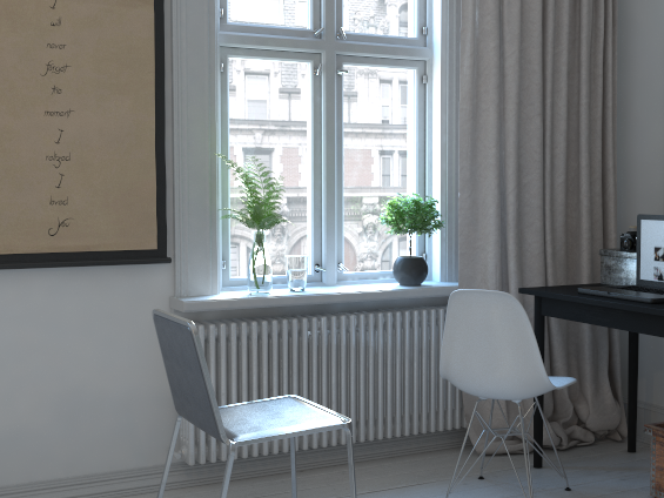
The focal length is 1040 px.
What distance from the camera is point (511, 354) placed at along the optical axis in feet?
12.0

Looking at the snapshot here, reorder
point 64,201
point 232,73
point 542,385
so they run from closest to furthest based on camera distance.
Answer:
point 542,385
point 64,201
point 232,73

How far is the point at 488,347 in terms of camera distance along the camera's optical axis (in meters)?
3.70

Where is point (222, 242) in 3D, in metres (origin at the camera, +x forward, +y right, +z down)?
(4.33, -0.45, -0.03)

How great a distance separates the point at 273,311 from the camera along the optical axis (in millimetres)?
4338

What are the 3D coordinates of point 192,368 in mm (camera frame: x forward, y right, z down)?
(3141, -413, 354)

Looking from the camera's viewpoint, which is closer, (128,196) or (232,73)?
(128,196)

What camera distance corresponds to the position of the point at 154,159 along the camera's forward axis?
4055 mm

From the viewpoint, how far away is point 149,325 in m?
4.12

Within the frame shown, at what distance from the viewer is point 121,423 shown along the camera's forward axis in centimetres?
409

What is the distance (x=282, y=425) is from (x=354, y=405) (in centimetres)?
117

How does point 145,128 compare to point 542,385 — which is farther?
point 145,128

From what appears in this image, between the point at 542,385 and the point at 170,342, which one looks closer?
the point at 170,342

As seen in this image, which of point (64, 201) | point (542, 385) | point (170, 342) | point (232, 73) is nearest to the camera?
point (170, 342)

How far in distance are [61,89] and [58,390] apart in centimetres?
111

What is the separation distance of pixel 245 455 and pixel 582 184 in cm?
190

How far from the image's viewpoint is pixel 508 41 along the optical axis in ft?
14.6

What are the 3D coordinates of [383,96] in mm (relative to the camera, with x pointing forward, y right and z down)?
(4640, 232, -678)

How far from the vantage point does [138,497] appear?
4.04m

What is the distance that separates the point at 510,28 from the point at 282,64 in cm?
99

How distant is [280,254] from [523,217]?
1083 mm

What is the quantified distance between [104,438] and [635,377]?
89.0 inches

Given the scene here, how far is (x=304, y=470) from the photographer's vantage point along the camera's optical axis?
14.3 ft
